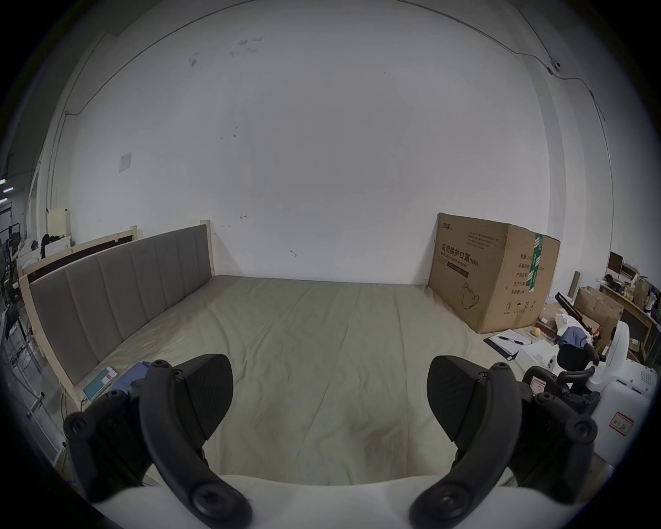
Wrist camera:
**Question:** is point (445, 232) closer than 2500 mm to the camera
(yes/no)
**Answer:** Yes

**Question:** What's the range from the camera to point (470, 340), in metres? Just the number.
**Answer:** 0.641

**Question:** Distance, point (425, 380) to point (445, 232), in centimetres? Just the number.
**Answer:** 90.1

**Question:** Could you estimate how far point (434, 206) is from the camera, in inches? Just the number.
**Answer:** 43.8

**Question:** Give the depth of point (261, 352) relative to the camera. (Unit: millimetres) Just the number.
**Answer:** 574

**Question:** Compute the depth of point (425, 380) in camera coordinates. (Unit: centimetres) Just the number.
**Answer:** 47.5

